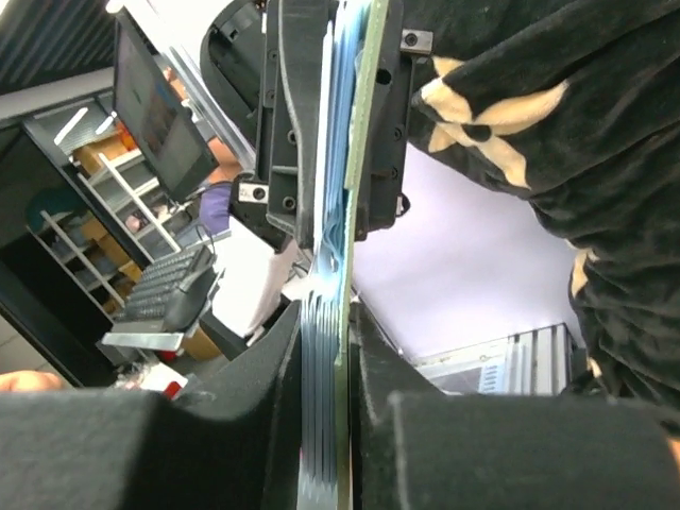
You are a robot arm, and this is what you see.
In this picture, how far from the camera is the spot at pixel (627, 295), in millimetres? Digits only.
420
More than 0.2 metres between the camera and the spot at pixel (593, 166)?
yep
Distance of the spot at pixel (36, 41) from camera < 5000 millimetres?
yep
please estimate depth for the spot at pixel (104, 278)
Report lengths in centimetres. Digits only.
427.2
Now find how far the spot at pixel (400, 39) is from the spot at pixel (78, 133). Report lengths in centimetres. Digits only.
464.0
